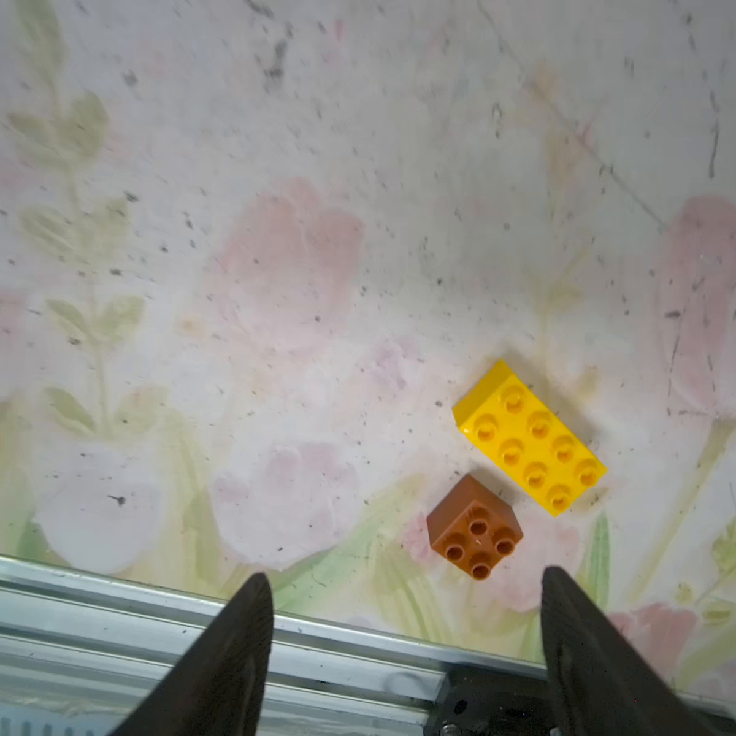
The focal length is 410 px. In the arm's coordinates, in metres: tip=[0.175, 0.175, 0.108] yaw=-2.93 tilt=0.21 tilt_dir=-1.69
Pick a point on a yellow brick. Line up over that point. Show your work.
Yellow brick: pixel (530, 435)
Where the gripper would land: (390, 417)
Error right in the image ~ 0.058 m
Error up in the image ~ 0.001 m
Image right, in the arm's axes = (cos(yaw), sin(yaw)) = (cos(-2.93), sin(-2.93)) = (-0.978, -0.210)
Image up, in the arm's axes = (-sin(yaw), cos(yaw)) = (0.210, -0.978)
Move = error right * image right + error up * image up = 0.058 * (-0.978, -0.210) + 0.001 * (0.210, -0.978) = (-0.057, -0.013) m
New position = tip + move = (0.175, 0.175) + (-0.057, -0.013) = (0.118, 0.162) m
Distance to move = sqrt((-0.057)**2 + (-0.013)**2) = 0.058 m
Already lined up (within 0.02 m)? 0.058 >= 0.02, so no
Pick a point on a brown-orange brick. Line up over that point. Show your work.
Brown-orange brick: pixel (475, 527)
Where the gripper would land: (390, 417)
Error right in the image ~ 0.038 m
Error up in the image ~ -0.044 m
Image right, in the arm's axes = (cos(yaw), sin(yaw)) = (cos(-2.93), sin(-2.93)) = (-0.978, -0.210)
Image up, in the arm's axes = (-sin(yaw), cos(yaw)) = (0.210, -0.978)
Move = error right * image right + error up * image up = 0.038 * (-0.978, -0.210) + (-0.044) * (0.210, -0.978) = (-0.046, 0.035) m
New position = tip + move = (0.175, 0.175) + (-0.046, 0.035) = (0.129, 0.210) m
Distance to move = sqrt((-0.046)**2 + 0.035**2) = 0.058 m
Already lined up (within 0.02 m)? 0.058 >= 0.02, so no
